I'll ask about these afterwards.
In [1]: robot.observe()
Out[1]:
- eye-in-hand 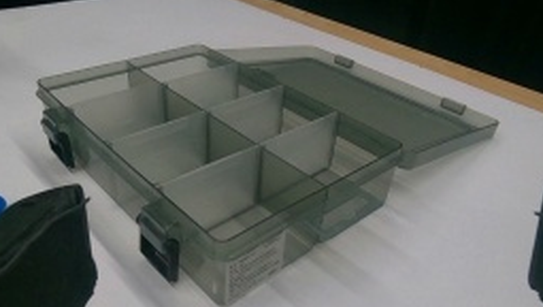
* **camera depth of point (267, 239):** 19.8 centimetres
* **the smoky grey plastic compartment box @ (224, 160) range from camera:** 23.3 centimetres
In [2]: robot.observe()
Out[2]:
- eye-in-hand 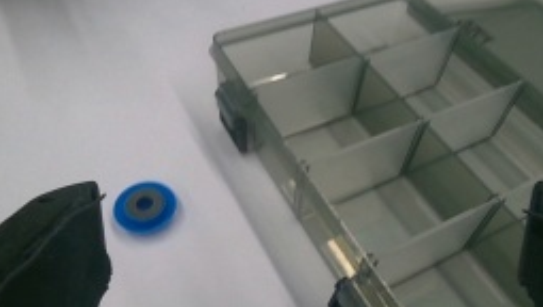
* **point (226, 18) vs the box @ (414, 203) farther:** Point (226, 18)
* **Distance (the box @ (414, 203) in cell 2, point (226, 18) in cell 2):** 18.6 centimetres
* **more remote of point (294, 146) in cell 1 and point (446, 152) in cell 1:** Point (446, 152) in cell 1
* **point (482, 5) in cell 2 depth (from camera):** 32.3 centimetres
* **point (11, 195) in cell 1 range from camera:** 26.4 centimetres
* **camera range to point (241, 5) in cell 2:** 34.0 centimetres
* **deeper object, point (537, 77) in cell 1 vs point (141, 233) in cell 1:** Point (537, 77) in cell 1
